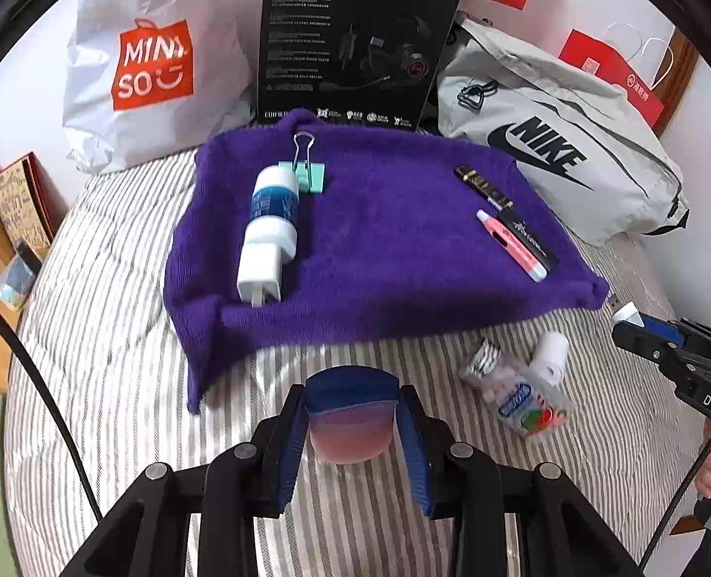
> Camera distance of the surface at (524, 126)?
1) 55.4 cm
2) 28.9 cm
2
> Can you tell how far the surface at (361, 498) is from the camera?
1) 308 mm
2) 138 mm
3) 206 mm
2
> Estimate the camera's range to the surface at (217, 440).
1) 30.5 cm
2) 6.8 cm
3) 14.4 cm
3
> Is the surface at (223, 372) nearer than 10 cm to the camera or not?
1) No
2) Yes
1
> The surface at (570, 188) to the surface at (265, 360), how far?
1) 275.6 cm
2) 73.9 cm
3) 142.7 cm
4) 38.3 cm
4
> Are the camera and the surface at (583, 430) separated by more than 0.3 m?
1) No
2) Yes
1
